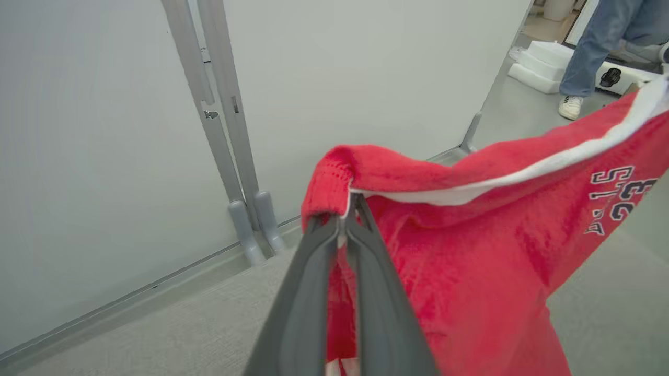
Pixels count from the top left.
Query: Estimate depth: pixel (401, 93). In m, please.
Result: 0.715 metres
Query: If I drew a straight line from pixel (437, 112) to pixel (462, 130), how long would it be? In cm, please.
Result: 26.5 centimetres
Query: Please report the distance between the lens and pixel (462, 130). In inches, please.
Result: 42.0 inches
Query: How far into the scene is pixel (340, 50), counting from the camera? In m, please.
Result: 0.534 metres
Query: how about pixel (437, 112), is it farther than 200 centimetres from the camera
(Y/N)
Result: N
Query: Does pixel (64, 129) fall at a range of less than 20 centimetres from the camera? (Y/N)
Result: N
